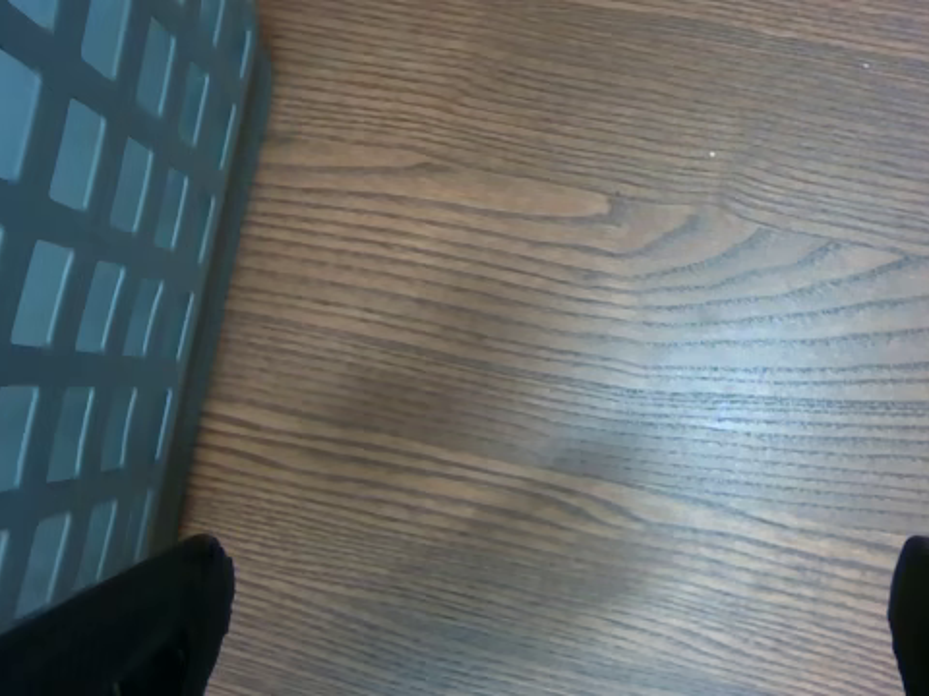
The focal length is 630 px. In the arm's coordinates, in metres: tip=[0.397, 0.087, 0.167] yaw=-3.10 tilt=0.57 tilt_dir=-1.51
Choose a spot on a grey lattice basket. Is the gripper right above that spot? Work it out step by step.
Grey lattice basket: at (99, 95)
Going straight down, the gripper lands at: (556, 477)
Error right in the picture ≈ -0.119 m
Error up in the picture ≈ 0.106 m
Picture right, in the arm's axes = (cos(yaw), sin(yaw)) = (cos(-3.10), sin(-3.10)) = (-0.999, -0.042)
Picture up, in the arm's axes = (-sin(yaw), cos(yaw)) = (0.042, -0.999)
Move = error right × picture right + error up × picture up = -0.119 × (-0.999, -0.042) + 0.106 × (0.042, -0.999) = (0.123, -0.101) m
Goal = tip + move = (0.397, 0.087) + (0.123, -0.101) = (0.520, -0.014) m
Distance to move = √(0.123² + (-0.101)²) = 0.159 m
Lined up (within 0.02 m)? 0.159 ≥ 0.02, so no
